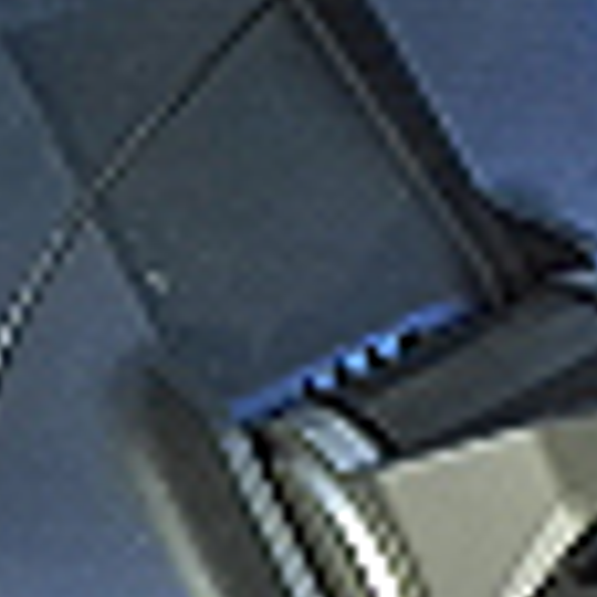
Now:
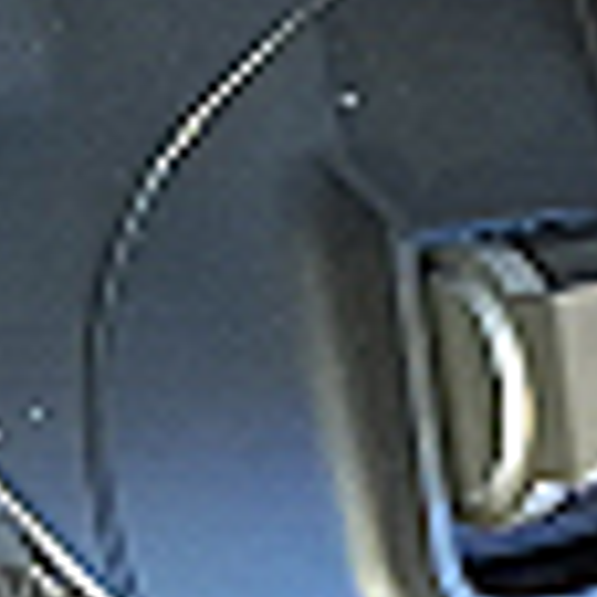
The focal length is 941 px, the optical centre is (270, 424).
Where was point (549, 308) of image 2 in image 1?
[378, 487]
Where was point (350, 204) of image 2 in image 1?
[175, 402]
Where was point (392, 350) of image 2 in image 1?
[257, 544]
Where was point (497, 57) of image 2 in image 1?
[299, 185]
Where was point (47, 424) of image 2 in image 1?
out of view
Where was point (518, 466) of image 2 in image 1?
out of view
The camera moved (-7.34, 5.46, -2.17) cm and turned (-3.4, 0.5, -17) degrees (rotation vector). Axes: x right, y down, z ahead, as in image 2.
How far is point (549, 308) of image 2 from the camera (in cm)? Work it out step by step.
In image 1: (378, 487)
Lens distortion: small
With the camera's turn undone = (378, 487) rotated by (3.4, -0.5, 17) degrees = (355, 459)
Parallax in x = 355 - 549 = -194 px
Pixels from centre = 355 - 270 = 85 px
Depth = (focal length * move right - pixels from centre * move ahead) / parallax = (941 * (-7.34) - 85 * (-2.17)) / (-194) = (-6906.94 - (-184.45)) / (-194) = -6722.49 / (-194) = 34.7 cm
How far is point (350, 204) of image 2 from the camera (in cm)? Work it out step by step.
In image 1: (175, 402)
Lens distortion: small
With the camera's turn undone = (175, 402) rotated by (3.4, -0.5, 17) degrees = (185, 319)
Parallax in x = 185 - 350 = -165 px
Pixels from centre = 185 - 270 = -85 px
Depth = (focal length * move right - pixels from centre * move ahead) / parallax = (941 * (-7.34) - (-85) * (-2.17)) / (-165) = (-6906.94 - 184.45) / (-165) = -7091.39 / (-165) = 43.0 cm
